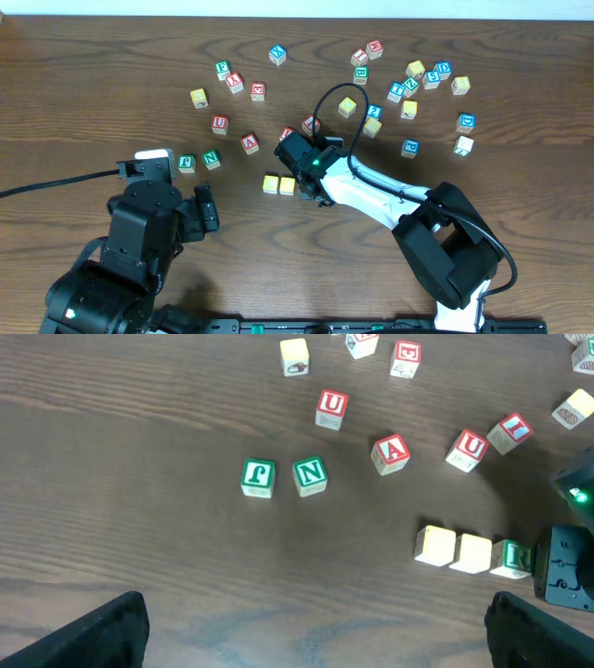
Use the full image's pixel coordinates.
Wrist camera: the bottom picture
Along the tool axis, the green-lettered cube located at [512, 557] sits beyond the tool tip by 217 millimeters.
The sideways correction needed to align the end effector with the green-lettered cube located at [512, 557] is 193 millimeters to the right.
